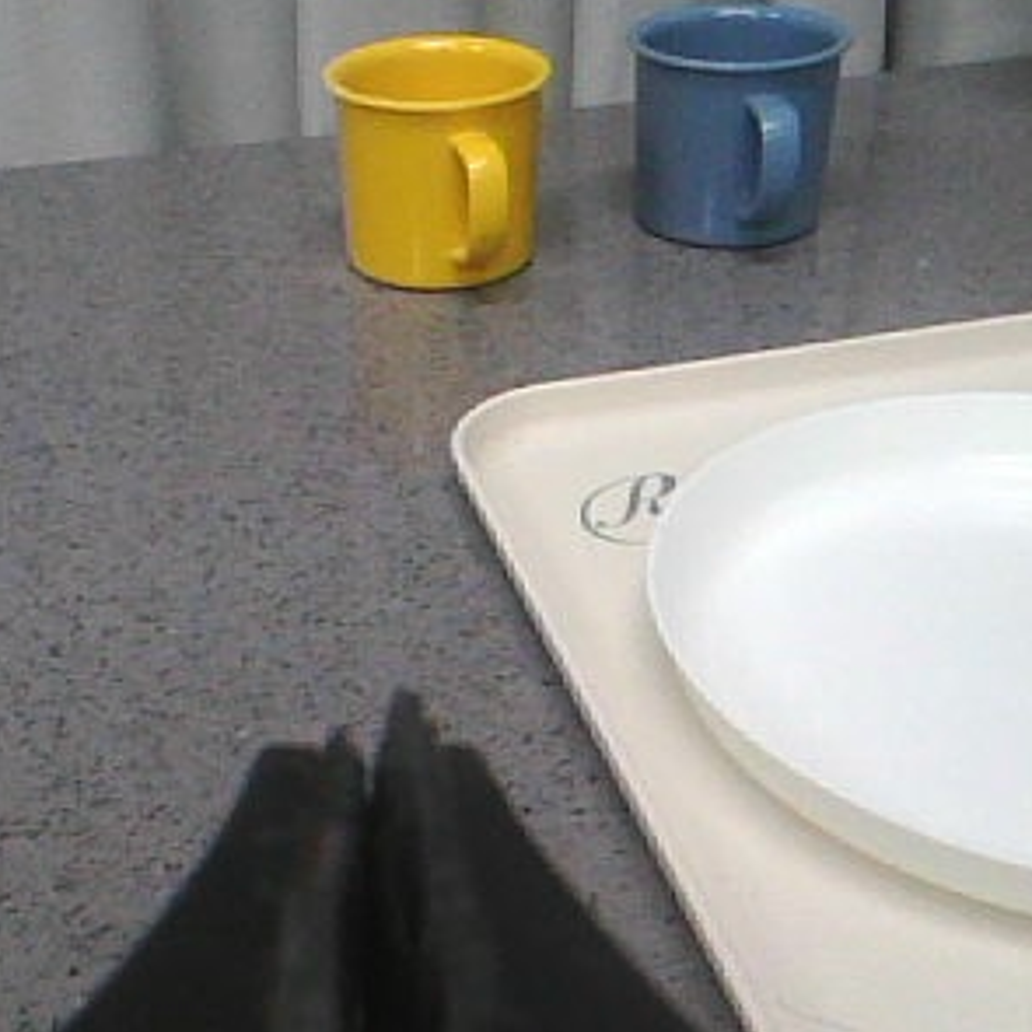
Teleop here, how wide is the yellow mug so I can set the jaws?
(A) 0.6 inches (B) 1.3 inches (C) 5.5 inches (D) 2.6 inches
D

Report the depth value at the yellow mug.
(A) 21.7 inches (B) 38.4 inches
A

